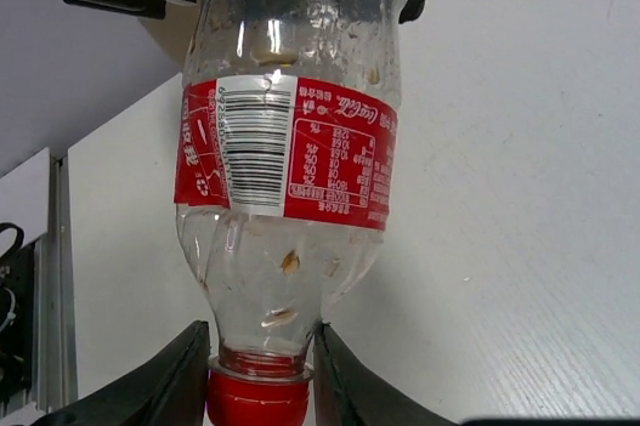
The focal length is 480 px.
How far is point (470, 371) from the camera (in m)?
0.31
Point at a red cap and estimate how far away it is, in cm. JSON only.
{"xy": [260, 412], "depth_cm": 12.5}
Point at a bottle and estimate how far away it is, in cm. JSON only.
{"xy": [292, 85], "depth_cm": 10.8}
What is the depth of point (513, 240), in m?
0.34
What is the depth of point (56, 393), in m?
0.46
